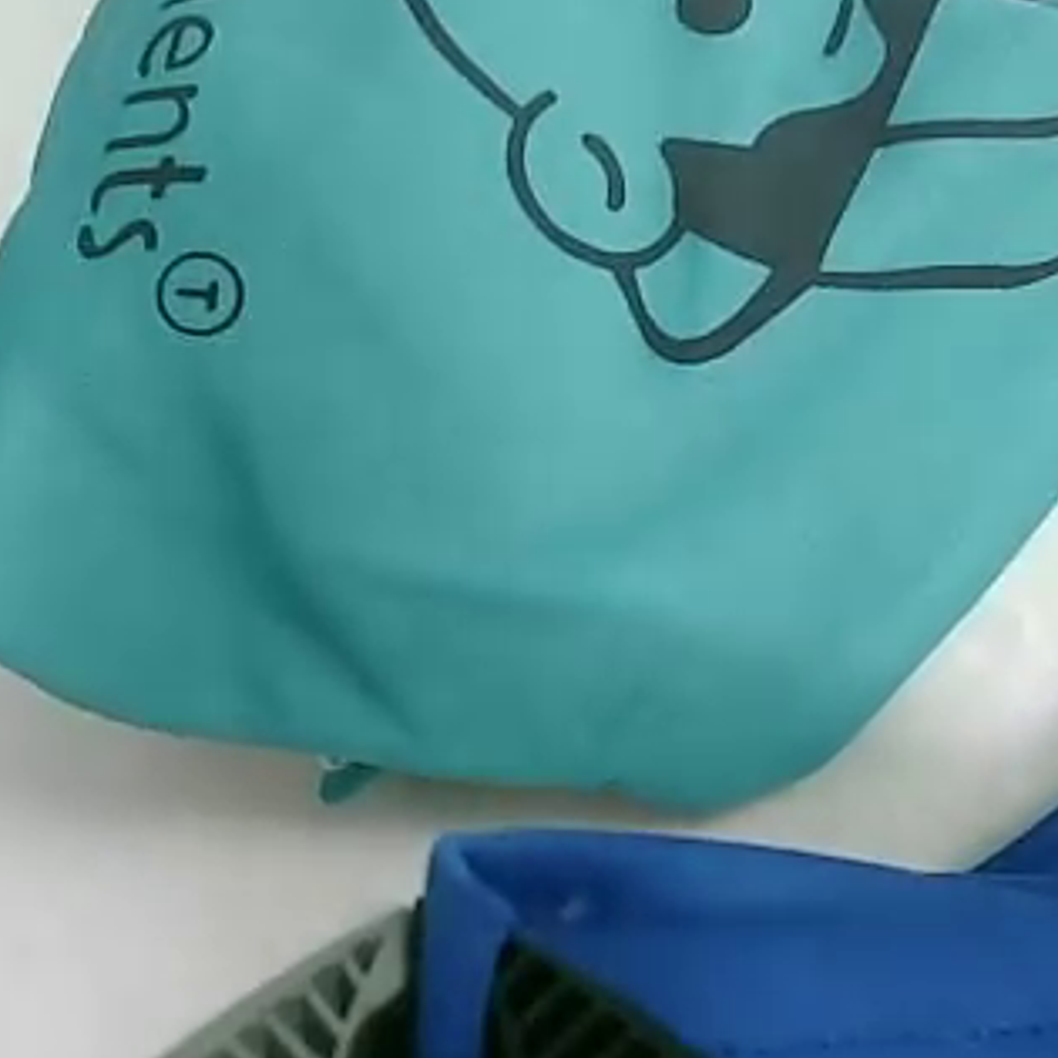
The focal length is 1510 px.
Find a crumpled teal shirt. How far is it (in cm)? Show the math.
Location: (522, 367)
Edge pixels: (43, 137), (1043, 519)
Span in the image = √((1043 - 43)² + (519 - 137)²) = 1070 px
True span ≈ 16.0 cm
Depth = focal length × true span / span in the image = 1510 × 16.0 / 1070 = 22.6 cm
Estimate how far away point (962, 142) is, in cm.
20.6
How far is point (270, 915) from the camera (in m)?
0.267
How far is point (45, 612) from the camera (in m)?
0.215
